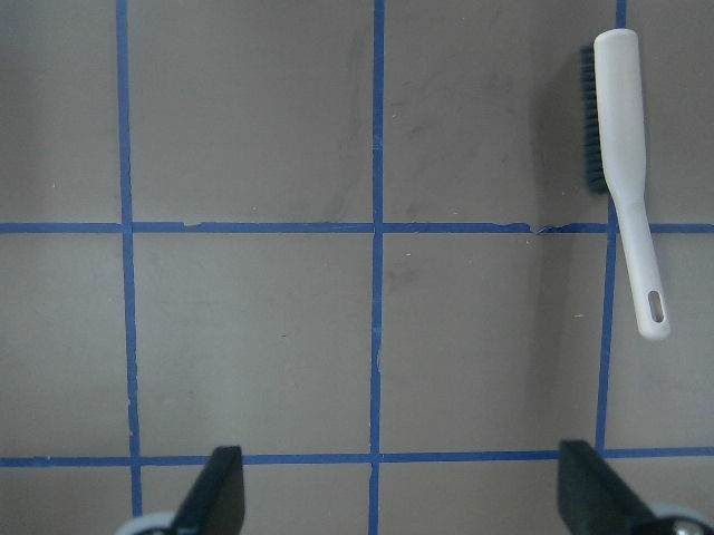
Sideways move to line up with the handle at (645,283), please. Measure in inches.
right: 9.4 in
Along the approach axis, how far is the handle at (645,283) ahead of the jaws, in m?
0.293 m
